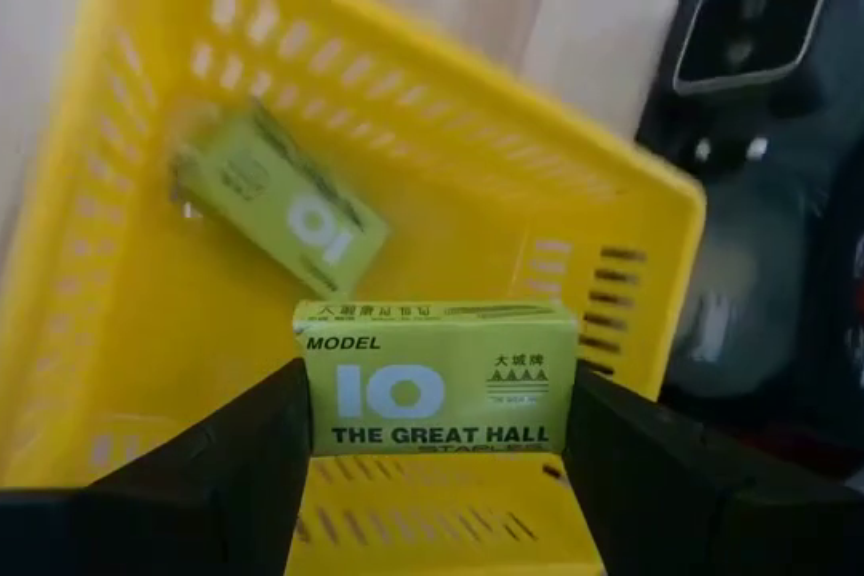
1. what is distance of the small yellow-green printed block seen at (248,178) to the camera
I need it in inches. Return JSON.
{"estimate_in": 4.8}
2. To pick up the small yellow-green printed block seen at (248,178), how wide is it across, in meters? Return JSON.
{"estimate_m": 0.024}
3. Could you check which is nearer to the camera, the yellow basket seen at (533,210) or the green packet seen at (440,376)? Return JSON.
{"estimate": "green packet"}
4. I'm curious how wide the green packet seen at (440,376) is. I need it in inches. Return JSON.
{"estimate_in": 1.1}
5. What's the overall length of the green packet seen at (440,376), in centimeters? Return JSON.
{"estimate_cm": 4.8}
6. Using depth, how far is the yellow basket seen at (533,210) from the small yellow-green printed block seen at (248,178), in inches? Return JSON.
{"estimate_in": 4.0}
